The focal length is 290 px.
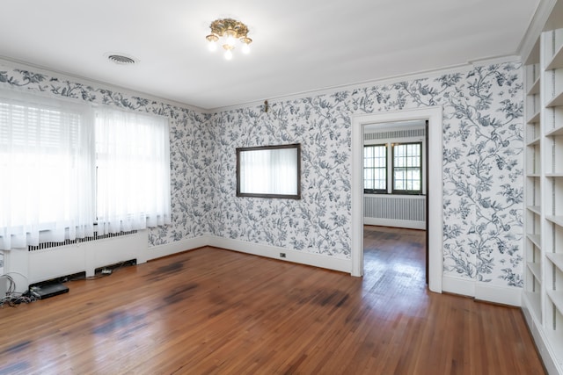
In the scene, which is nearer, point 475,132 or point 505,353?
point 505,353

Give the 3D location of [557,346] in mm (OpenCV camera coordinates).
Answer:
(1893, 1093, 2018)

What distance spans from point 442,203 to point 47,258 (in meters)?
4.84

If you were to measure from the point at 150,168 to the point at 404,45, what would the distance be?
391cm

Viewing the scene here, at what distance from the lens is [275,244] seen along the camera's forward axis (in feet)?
16.2

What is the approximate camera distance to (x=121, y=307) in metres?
3.08

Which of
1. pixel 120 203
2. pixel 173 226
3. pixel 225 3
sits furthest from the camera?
pixel 173 226

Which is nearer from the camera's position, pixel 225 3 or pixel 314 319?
pixel 225 3

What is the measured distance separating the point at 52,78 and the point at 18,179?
1.29 metres

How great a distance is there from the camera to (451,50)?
2986 mm

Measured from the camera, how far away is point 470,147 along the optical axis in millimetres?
3324

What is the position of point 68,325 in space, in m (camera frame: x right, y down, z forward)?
(-1.97, 1.27, 2.71)

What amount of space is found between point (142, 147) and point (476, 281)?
484cm

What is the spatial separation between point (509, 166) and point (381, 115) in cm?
153

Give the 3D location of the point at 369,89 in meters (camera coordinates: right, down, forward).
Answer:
(1.19, -1.33, 3.98)

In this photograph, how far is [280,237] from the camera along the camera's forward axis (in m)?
4.89

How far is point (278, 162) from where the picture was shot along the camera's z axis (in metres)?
4.88

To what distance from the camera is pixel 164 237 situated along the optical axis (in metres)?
4.98

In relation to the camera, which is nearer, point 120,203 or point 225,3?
point 225,3

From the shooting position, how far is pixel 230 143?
549cm

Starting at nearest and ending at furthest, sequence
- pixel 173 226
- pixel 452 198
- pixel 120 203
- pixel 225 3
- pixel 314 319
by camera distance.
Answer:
pixel 225 3, pixel 314 319, pixel 452 198, pixel 120 203, pixel 173 226

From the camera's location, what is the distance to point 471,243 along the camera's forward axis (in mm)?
3334

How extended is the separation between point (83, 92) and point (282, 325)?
3866 millimetres
